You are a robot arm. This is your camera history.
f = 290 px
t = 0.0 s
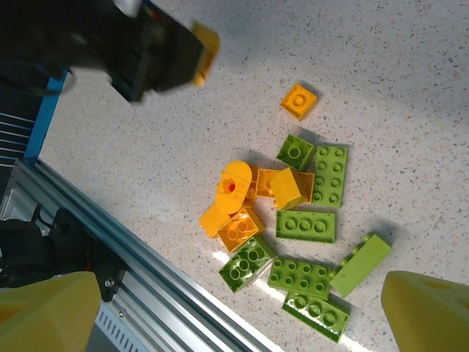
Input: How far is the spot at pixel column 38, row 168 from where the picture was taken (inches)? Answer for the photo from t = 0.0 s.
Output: roughly 24 in
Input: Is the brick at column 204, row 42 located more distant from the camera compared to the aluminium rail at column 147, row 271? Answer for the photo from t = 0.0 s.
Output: no
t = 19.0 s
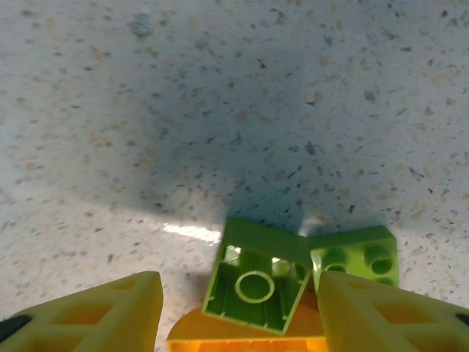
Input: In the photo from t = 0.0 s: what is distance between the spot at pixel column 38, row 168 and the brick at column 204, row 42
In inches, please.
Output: roughly 21 in
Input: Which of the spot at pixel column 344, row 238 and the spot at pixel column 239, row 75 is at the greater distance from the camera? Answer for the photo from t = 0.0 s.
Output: the spot at pixel column 239, row 75
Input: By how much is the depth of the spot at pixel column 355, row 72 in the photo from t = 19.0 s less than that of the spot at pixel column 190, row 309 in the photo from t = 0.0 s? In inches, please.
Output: 11 in
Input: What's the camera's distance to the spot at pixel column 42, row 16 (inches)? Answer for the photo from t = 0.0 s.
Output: roughly 6 in
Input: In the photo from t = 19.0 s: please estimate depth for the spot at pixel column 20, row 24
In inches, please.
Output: roughly 4 in
